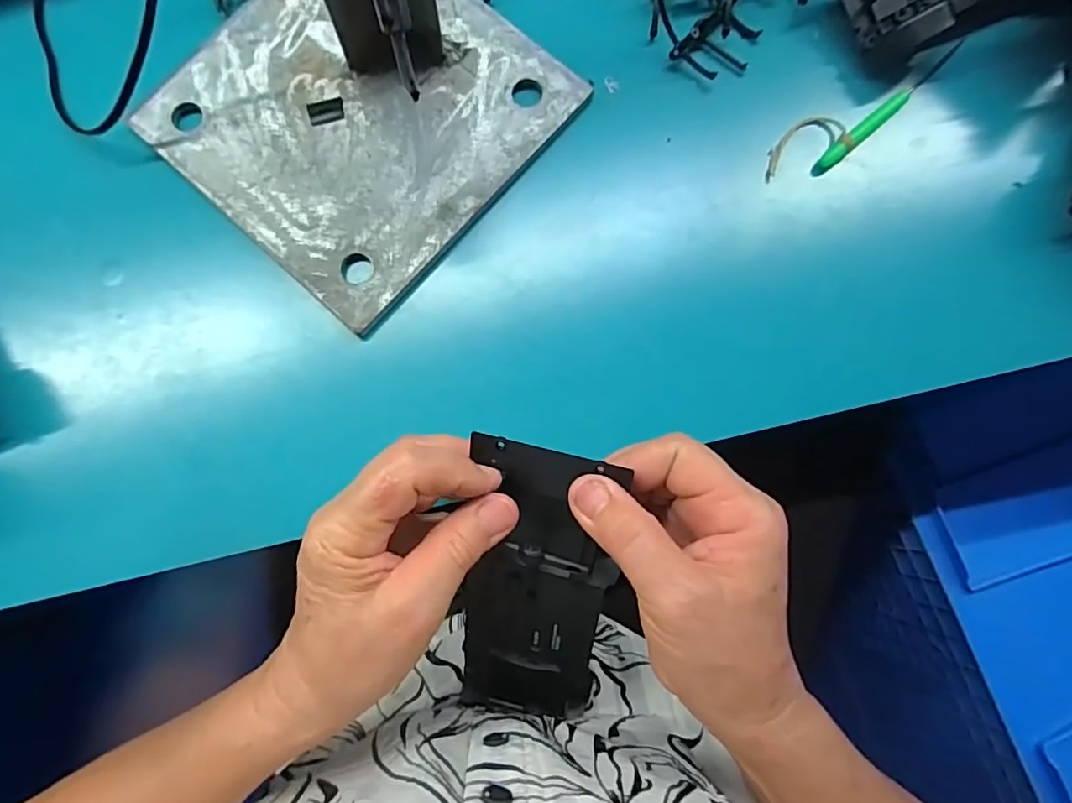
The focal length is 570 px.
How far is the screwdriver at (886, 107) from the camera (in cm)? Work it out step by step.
Edge pixels: (810, 172), (965, 38)
Real size across the line of sight ≈ 11.7 cm
Apparent size = sqrt((965 - 810)^2 + (172 - 38)^2) = 205 px
Distance from the camera = focal length * real size / apparent size = 570 * 11.7 / 205 = 32.5 cm
